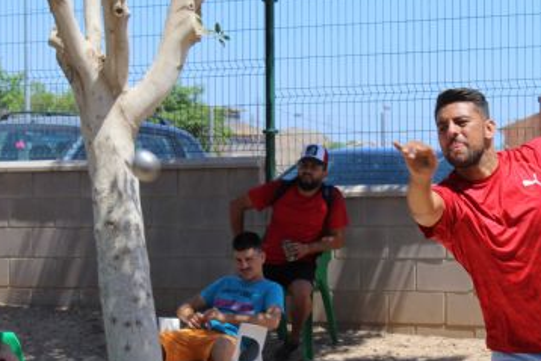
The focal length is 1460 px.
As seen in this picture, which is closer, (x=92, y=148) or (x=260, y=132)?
(x=92, y=148)

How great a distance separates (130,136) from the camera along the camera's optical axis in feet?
28.7

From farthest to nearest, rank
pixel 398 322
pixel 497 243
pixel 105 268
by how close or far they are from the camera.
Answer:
pixel 398 322, pixel 105 268, pixel 497 243

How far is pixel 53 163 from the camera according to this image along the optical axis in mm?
12947

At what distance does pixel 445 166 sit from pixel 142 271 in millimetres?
4244

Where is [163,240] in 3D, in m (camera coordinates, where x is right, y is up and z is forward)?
(-0.91, -0.52, 12.55)

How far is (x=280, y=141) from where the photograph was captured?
12.3 metres

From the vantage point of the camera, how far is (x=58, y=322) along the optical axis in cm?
1247

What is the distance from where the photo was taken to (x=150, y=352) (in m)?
8.70

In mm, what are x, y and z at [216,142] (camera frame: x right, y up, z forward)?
(-457, 322, 12535)

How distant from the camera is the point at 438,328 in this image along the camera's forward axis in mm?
11699

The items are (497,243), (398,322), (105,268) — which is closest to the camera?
(497,243)

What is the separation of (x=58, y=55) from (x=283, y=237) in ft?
10.2

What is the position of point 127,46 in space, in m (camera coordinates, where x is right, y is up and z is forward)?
(-0.83, 0.78, 8.61)

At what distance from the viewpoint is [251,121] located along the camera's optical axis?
40.8ft

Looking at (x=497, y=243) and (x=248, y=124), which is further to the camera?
(x=248, y=124)

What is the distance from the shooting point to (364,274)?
39.1 feet

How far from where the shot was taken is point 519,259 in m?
5.39

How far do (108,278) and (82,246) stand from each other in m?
4.21

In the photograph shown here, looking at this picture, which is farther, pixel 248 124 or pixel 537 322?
pixel 248 124

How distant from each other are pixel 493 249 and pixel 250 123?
7171mm

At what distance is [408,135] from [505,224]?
6513mm

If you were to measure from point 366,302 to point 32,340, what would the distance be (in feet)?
9.00
